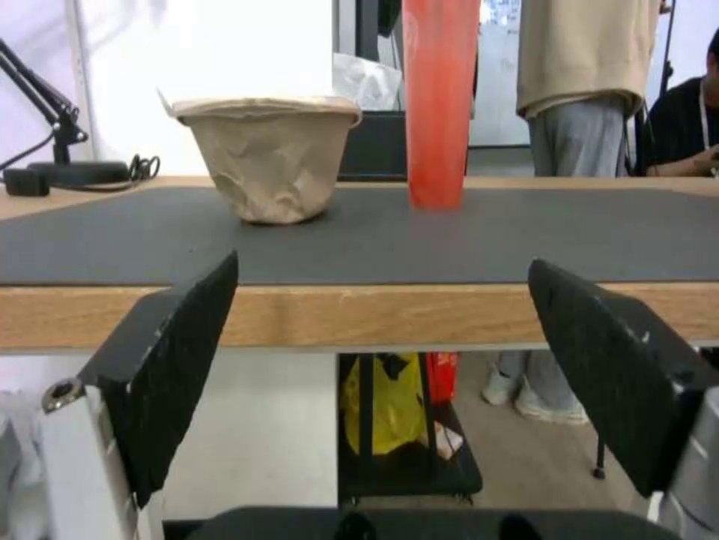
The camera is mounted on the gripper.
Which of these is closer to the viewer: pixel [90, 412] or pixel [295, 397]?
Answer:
Pixel [90, 412]
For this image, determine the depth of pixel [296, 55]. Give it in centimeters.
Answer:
77.1 cm
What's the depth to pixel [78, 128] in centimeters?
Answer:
62.8 cm
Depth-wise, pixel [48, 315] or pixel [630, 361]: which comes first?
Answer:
Pixel [630, 361]
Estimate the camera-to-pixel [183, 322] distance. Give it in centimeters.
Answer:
9.5 cm
